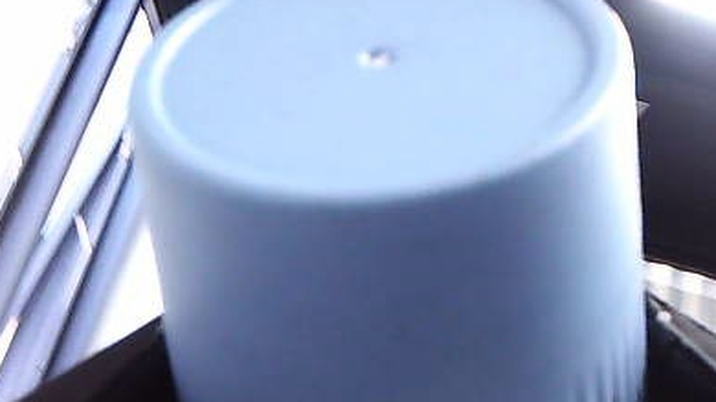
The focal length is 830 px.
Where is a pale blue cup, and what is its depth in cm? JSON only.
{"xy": [386, 136], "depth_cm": 8.3}
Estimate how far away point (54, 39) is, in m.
1.70
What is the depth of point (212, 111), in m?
0.09
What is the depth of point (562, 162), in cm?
8.3
